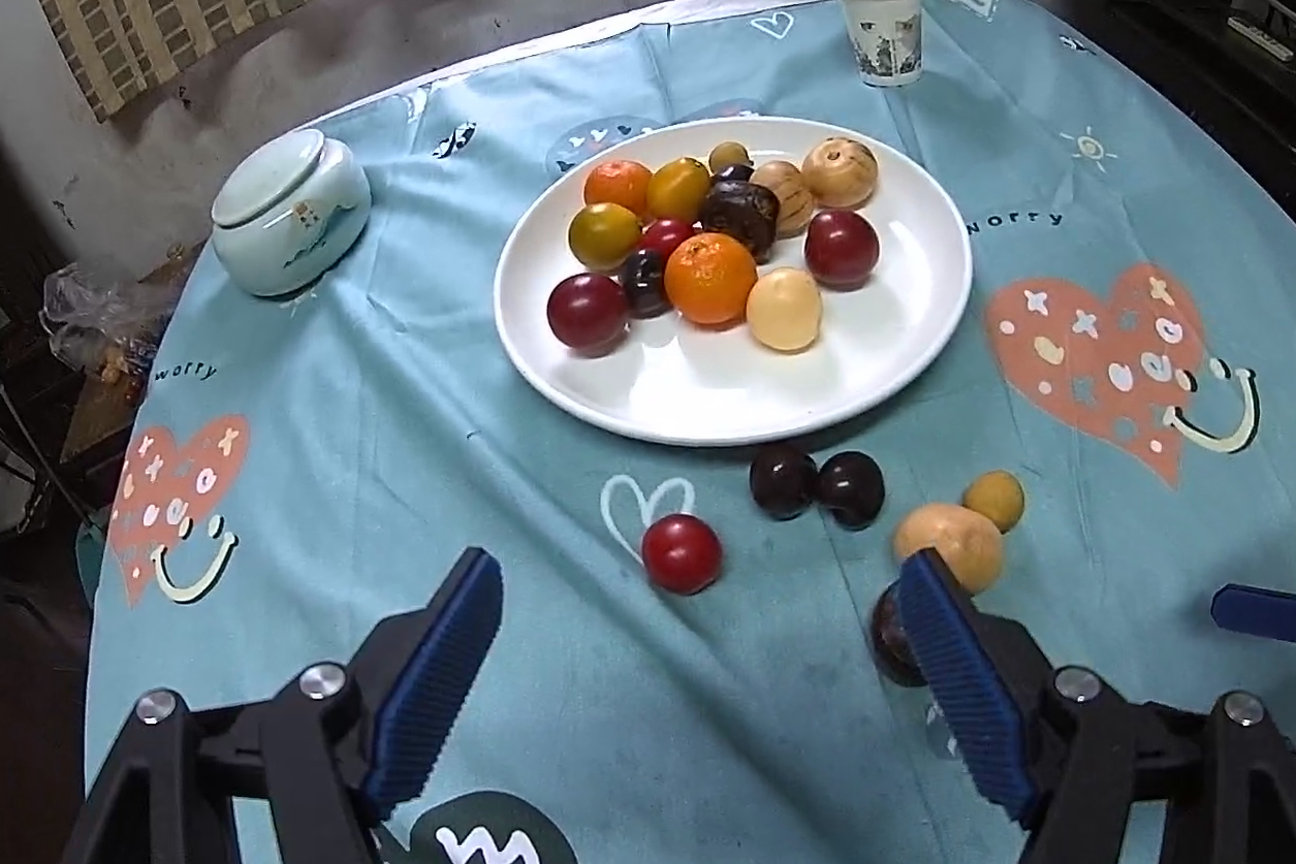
Looking from the camera, where would a wedge on the paper cup stop it from drifting sideways into the red fruit seen at (677, 549), right or left? -> Left
If a point cloud filter discards everything beyond a cutoff distance, which of the paper cup or the red fruit seen at (677, 549) could survive while the other is cut? -> The red fruit
In the camera's view, which way would the paper cup need to slide to line up with the red fruit seen at (677, 549): left or right? -> Left
If the camera may only move in a straight line, which of the red fruit seen at (677, 549) or the paper cup is the shorter trip to bump? -> The red fruit
